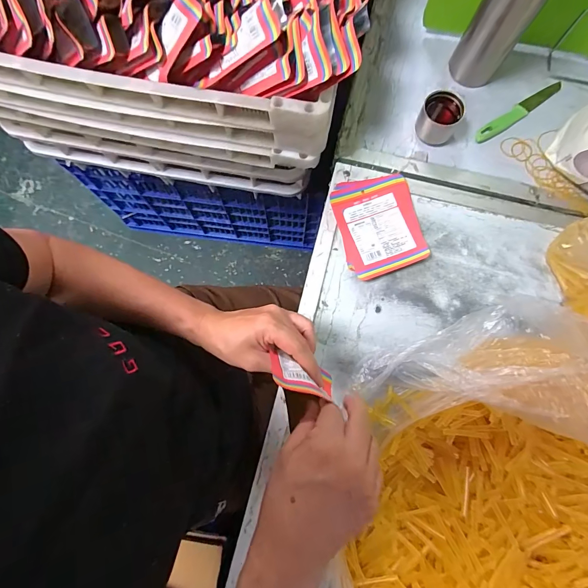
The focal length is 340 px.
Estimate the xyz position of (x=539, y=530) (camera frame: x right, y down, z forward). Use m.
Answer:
(0.291, 0.280, 0.399)

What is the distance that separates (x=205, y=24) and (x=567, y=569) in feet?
2.55

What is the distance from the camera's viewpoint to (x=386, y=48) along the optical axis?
56.8cm

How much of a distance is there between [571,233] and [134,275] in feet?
1.97

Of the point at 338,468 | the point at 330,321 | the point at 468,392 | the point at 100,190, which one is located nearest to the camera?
the point at 338,468

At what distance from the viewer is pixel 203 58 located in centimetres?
42.6

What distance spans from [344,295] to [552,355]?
26.1cm

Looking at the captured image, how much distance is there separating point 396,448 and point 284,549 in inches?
9.11

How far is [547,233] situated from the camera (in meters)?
0.51

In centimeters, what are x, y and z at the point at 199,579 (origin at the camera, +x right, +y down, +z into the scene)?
(-16.5, 49.9, 59.0)

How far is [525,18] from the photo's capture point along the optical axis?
454mm

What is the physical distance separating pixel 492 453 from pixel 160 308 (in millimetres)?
423

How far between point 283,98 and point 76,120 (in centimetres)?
35.1

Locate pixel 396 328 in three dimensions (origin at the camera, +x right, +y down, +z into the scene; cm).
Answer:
(14.9, 5.0, 49.1)

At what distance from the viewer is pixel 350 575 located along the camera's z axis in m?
0.40

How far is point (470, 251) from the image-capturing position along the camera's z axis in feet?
1.68

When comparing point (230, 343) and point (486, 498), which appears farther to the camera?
point (486, 498)

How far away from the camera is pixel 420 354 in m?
0.45

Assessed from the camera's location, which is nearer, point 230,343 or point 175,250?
point 230,343

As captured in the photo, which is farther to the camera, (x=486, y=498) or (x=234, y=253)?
(x=234, y=253)

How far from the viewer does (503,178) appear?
1.751ft

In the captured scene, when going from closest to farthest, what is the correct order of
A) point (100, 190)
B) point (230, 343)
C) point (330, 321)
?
point (230, 343)
point (330, 321)
point (100, 190)

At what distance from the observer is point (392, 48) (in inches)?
22.46
